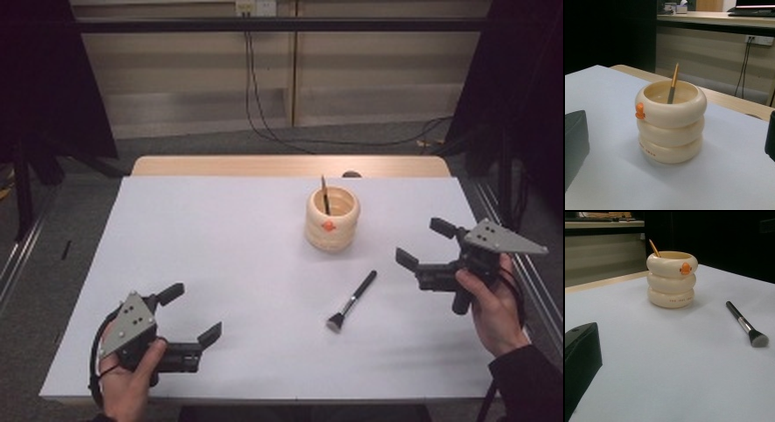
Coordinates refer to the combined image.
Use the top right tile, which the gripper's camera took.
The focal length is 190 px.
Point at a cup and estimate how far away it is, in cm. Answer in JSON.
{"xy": [670, 121], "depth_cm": 23.8}
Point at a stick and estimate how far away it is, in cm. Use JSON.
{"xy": [673, 82], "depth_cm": 29.9}
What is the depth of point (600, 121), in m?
0.381
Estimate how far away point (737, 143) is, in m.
0.319
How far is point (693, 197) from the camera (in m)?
0.235
